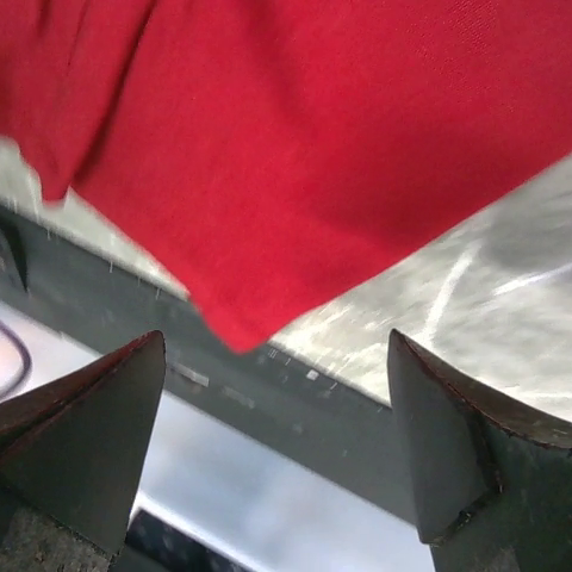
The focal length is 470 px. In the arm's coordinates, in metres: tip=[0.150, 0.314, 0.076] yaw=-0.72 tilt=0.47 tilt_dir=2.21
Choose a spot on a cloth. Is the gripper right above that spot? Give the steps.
Cloth: at (279, 145)
Spot straight below the gripper: (343, 237)
Error right in the picture: about -0.029 m
Error up in the picture: about 0.033 m
Picture right, in the arm's axes = (cos(yaw), sin(yaw)) = (cos(-0.72), sin(-0.72)) = (0.752, -0.659)
Picture up, in the arm's axes = (-sin(yaw), cos(yaw)) = (0.659, 0.752)
Move = error right * picture right + error up * picture up = -0.029 * (0.752, -0.659) + 0.033 * (0.659, 0.752) = (0.000, 0.044) m
New position = tip + move = (0.150, 0.314) + (0.000, 0.044) = (0.150, 0.358) m
Distance to move = sqrt(0.000^2 + 0.044^2) = 0.044 m
Lined up (within 0.02 m)? 0.044 >= 0.02, so no
